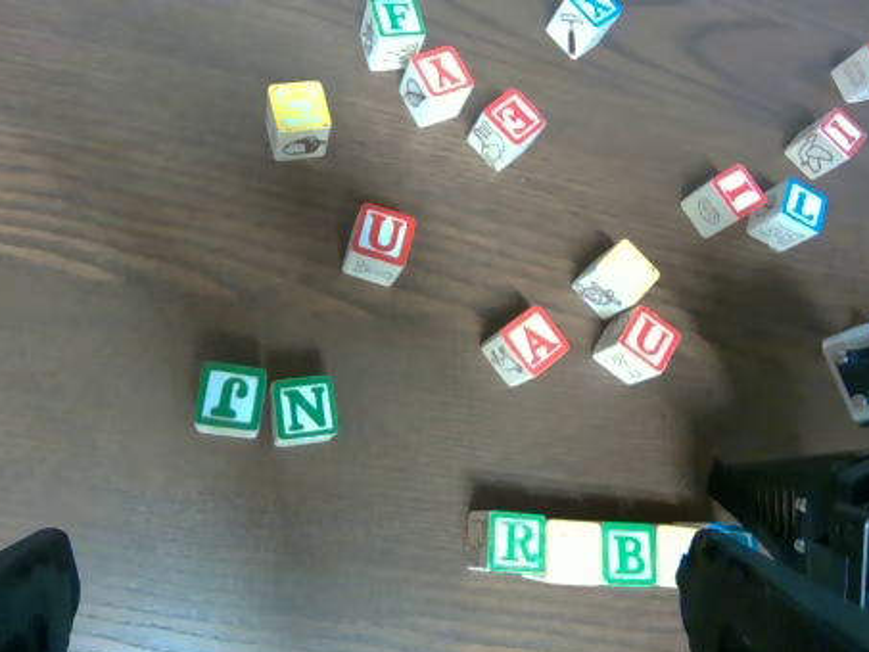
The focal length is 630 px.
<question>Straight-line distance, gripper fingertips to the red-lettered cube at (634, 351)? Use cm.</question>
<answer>Approximately 28.8 centimetres</answer>
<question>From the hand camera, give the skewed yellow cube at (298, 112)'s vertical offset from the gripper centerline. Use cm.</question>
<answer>Up: 3.7 centimetres</answer>
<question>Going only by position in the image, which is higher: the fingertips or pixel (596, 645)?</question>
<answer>The fingertips</answer>
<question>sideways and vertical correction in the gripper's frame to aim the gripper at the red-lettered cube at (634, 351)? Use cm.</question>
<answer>Right: 14.4 centimetres, down: 8.1 centimetres</answer>
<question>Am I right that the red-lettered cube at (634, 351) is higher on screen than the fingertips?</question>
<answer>Yes</answer>
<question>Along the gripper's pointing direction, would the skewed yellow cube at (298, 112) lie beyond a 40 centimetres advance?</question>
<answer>No</answer>
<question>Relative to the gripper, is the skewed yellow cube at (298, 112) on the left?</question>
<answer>Yes</answer>
